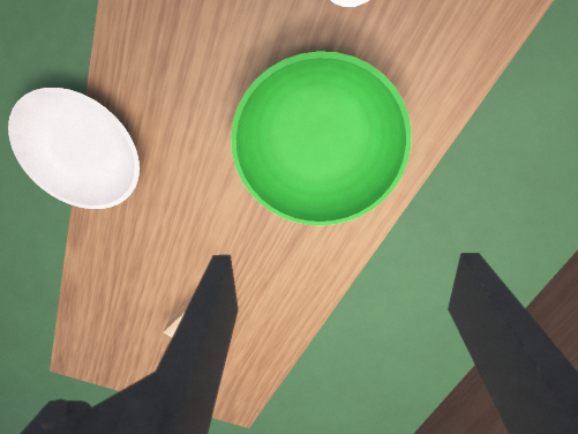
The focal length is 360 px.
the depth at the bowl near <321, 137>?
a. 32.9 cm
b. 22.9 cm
b. 22.9 cm
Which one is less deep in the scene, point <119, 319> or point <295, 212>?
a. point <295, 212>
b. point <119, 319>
a. point <295, 212>
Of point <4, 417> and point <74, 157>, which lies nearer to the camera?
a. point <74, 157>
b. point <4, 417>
a. point <74, 157>
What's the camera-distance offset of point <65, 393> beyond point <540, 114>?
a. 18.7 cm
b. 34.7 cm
a. 18.7 cm
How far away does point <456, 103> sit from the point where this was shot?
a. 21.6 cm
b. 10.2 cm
a. 21.6 cm
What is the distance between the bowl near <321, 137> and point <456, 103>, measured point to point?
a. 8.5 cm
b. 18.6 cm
a. 8.5 cm
